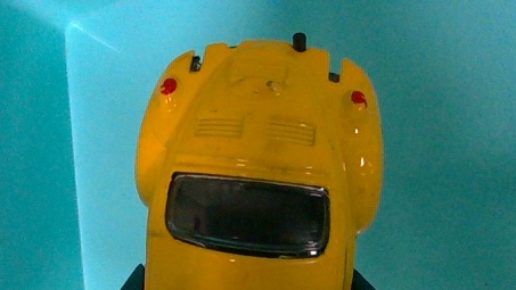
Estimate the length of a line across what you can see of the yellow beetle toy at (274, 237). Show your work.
Physical size ≈ 3.6 cm
Opposite edges: (147, 225), (355, 245)
Apparent size = √((355 - 147)² + (245 - 225)²) = 209 px
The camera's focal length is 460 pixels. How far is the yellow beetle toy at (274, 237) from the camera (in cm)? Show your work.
Distance = focal length × physical size / apparent size = 460 × 3.6 / 209 = 7.9 cm
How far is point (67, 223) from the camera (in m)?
0.242
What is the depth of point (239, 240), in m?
0.073
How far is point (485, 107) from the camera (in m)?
0.176
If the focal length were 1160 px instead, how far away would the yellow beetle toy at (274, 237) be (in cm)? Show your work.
Distance = focal length × physical size / apparent size = 1160 × 3.6 / 209 = 20.0 cm
